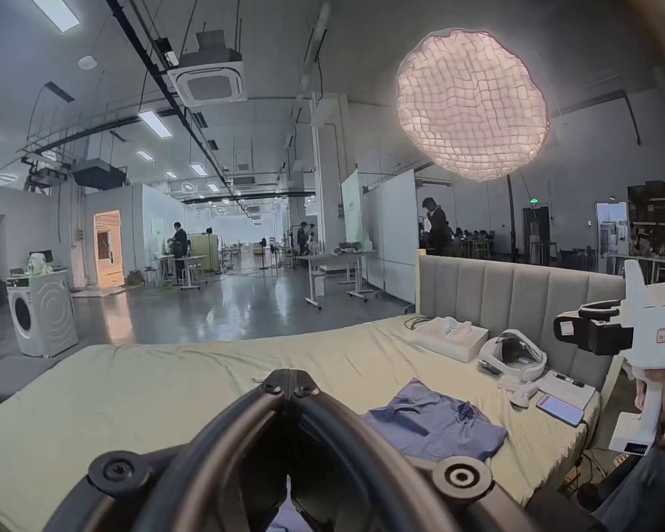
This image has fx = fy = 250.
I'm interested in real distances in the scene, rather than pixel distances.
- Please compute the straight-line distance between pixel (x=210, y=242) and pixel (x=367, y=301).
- 4.88 m
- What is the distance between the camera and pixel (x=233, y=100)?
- 3.13 m
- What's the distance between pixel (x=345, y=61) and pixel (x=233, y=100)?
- 3.16 m
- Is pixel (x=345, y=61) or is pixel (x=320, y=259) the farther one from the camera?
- Pixel (x=345, y=61)
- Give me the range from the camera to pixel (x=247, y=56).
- 3.96 m
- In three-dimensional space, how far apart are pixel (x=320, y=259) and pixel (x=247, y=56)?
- 4.78 m
